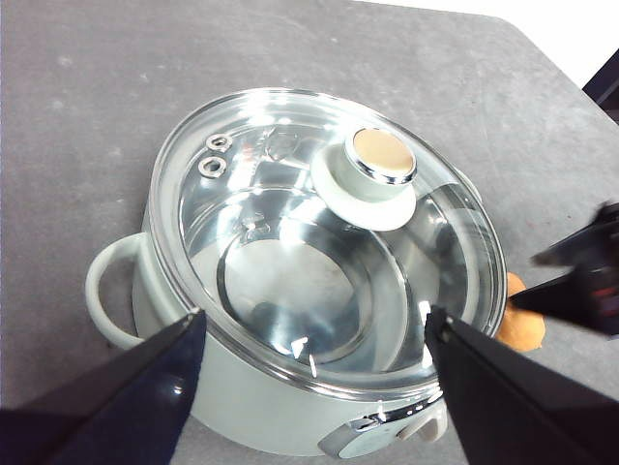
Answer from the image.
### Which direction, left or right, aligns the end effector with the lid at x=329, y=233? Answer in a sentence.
To bring the tool in line with the lid at x=329, y=233, nudge it right.

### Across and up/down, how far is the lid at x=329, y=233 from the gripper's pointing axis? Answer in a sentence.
To line the gripper up with the lid at x=329, y=233 in its own frame, it should move 1 cm right and 7 cm down.

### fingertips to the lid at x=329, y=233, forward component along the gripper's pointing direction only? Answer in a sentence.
Ignoring sideways offset, the lid at x=329, y=233 is ahead of the fingertips along the approach axis by 27 cm.

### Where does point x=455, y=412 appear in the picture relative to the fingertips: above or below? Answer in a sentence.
Point x=455, y=412 appears below the fingertips in the picture.

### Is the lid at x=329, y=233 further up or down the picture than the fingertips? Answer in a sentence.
The lid at x=329, y=233 is further up in the picture.

